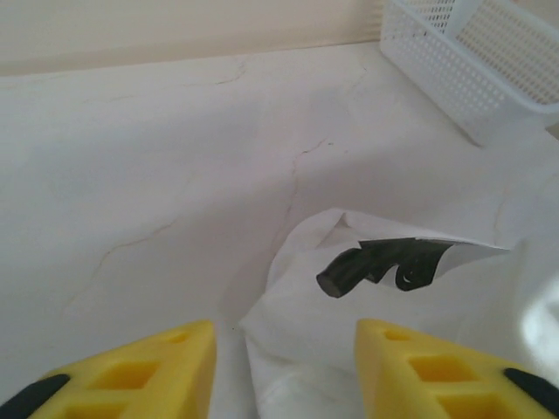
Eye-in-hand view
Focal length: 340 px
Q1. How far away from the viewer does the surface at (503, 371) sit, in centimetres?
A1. 6.3 cm

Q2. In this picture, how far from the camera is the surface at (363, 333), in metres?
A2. 0.085 m

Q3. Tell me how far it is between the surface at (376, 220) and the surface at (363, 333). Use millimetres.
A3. 328 mm

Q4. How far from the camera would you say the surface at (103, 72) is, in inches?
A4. 18.2 in

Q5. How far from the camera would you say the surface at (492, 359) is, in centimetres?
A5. 6.8 cm

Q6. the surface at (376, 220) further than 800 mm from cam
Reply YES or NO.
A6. NO

